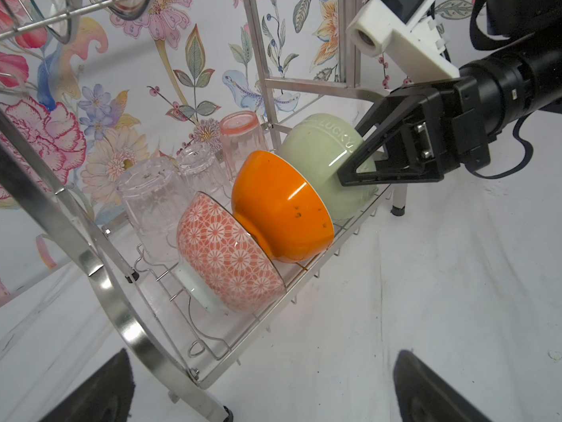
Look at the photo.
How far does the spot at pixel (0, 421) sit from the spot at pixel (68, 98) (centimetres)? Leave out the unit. 39.6
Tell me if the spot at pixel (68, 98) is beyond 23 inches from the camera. no
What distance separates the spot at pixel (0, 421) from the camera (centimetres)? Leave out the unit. 25.7
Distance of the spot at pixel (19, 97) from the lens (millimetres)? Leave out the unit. 358
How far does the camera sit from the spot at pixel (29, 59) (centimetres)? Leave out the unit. 35.4
